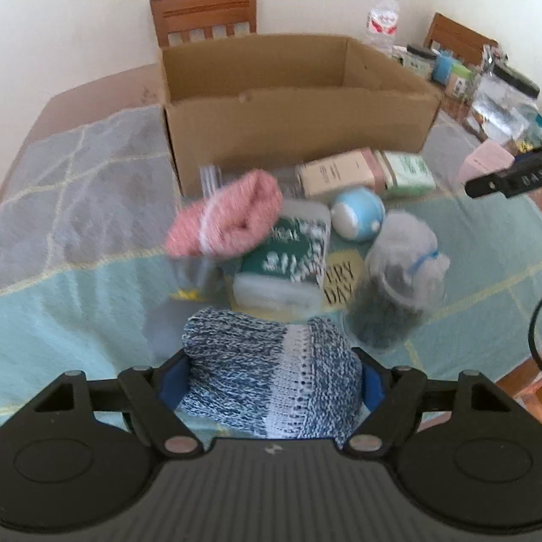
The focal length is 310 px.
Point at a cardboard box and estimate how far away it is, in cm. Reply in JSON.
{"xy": [254, 100], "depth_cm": 22.5}
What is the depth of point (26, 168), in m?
0.340
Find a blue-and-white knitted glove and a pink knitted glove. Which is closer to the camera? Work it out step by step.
Blue-and-white knitted glove: pixel (261, 377), depth ≈ 11.8 cm
Pink knitted glove: pixel (224, 225), depth ≈ 18.2 cm
Comparison: 11.8 < 18.2
Answer: blue-and-white knitted glove
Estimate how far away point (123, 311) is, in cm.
22.8
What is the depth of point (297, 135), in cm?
26.8
